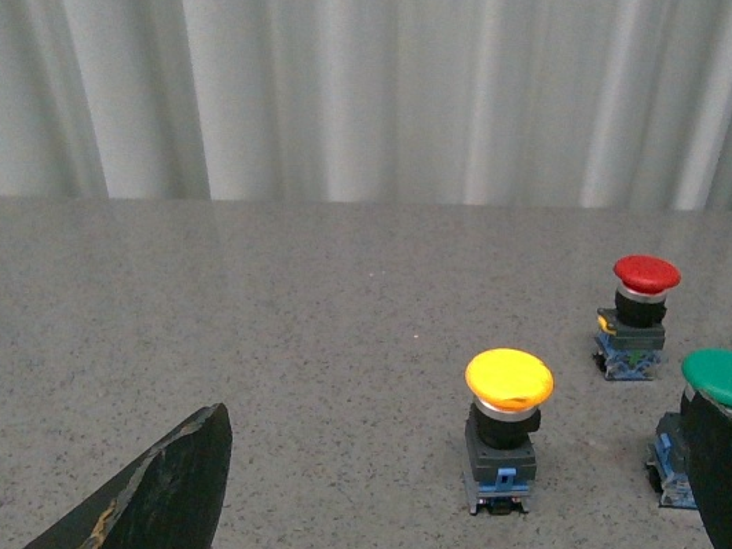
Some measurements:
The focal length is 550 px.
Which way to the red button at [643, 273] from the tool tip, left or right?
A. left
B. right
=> B.
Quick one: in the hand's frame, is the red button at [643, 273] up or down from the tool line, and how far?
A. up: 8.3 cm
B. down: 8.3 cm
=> B.
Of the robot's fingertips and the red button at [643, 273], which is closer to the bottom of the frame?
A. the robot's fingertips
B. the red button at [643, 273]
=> A.
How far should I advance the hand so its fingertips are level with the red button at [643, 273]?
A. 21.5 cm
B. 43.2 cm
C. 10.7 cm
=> A.
